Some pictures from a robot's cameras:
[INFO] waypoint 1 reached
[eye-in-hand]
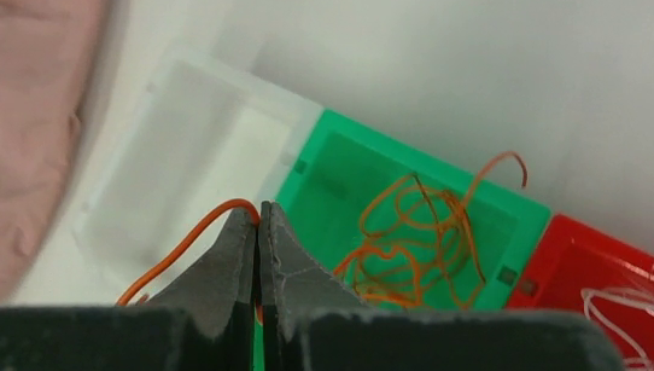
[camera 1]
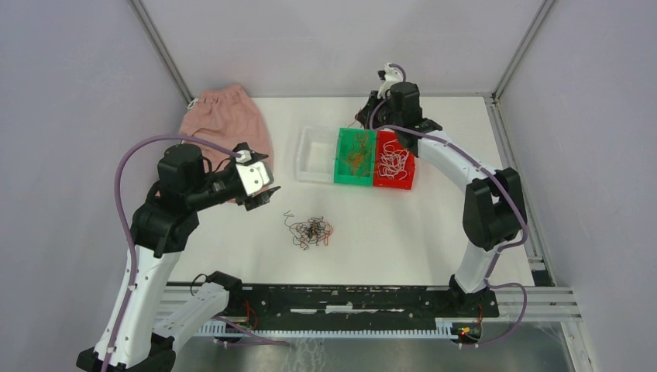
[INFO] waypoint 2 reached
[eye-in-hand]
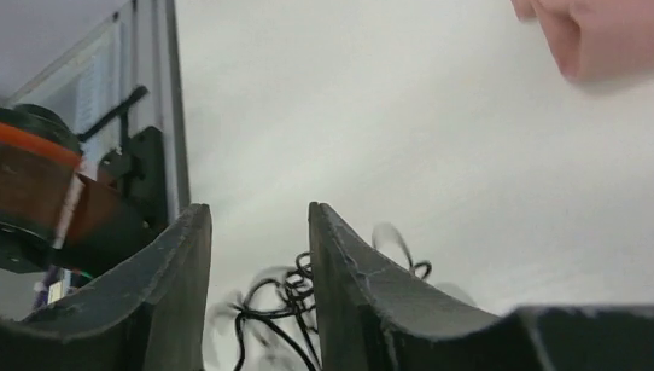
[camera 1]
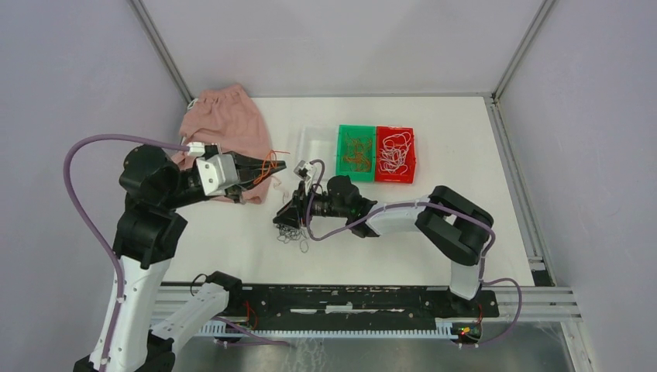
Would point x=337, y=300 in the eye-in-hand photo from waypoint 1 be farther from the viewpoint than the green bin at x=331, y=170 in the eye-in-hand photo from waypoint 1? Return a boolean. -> False
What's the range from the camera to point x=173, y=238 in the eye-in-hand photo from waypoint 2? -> 110 mm.
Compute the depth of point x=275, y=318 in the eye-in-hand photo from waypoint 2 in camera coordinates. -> 299 mm.
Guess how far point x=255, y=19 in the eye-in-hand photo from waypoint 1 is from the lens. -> 403 mm.
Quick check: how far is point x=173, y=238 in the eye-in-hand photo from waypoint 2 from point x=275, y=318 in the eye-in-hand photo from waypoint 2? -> 200 mm.
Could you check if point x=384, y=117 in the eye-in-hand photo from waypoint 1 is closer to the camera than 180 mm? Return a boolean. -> False
